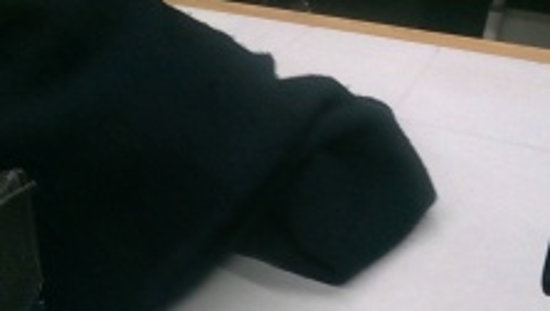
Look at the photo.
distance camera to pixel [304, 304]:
8.5 inches.
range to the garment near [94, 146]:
6.6 inches.
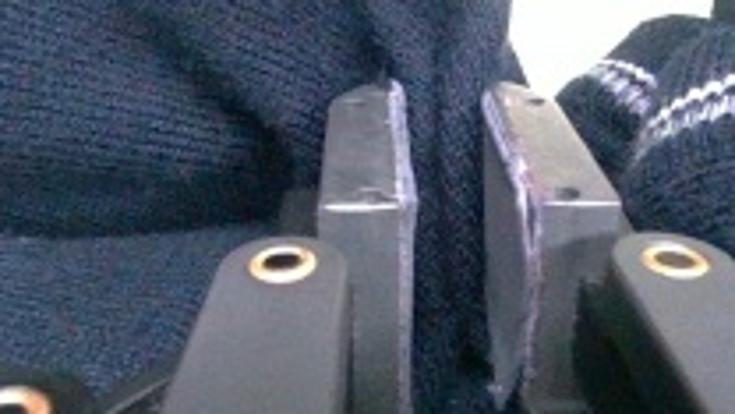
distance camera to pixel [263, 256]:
3.2 inches.
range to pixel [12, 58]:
4.5 inches.
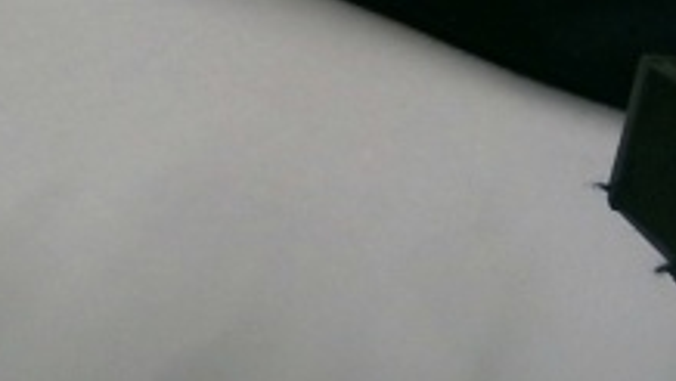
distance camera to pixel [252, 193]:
6.2 inches.
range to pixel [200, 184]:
6.1 inches.
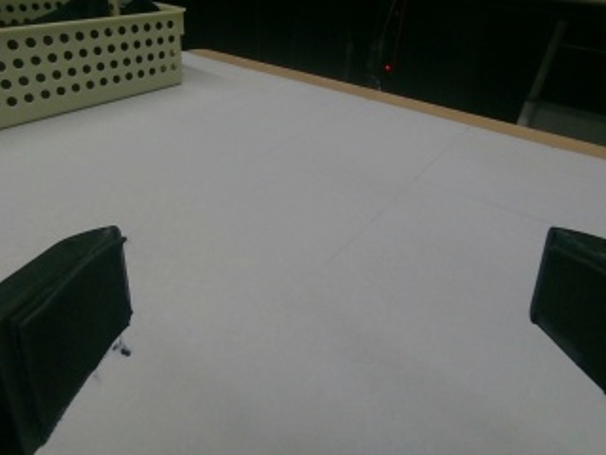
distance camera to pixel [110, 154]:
13.3 inches.
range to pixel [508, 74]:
57.9 inches.
